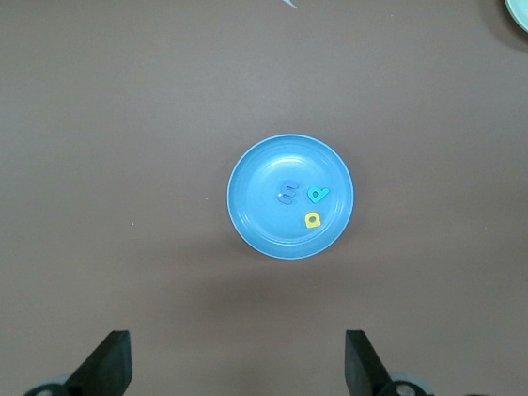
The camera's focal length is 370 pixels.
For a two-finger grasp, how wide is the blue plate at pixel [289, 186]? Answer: 19.6 centimetres
